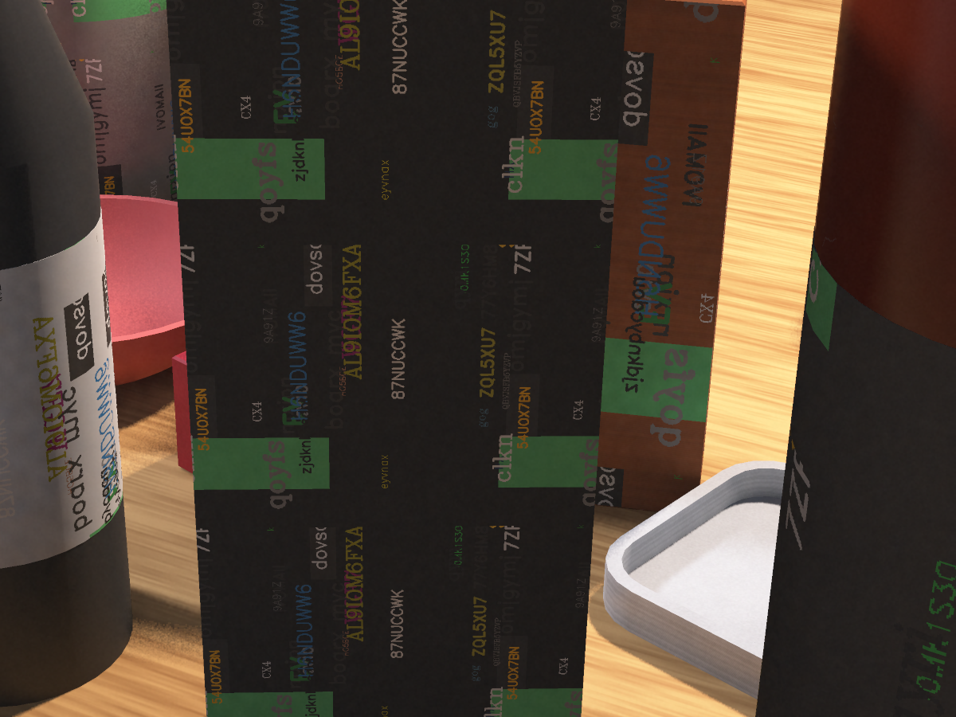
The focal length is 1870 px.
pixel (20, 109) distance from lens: 39.0 cm
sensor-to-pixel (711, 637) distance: 46.2 cm
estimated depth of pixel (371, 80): 30.2 cm
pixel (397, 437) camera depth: 33.4 cm
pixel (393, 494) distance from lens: 34.0 cm
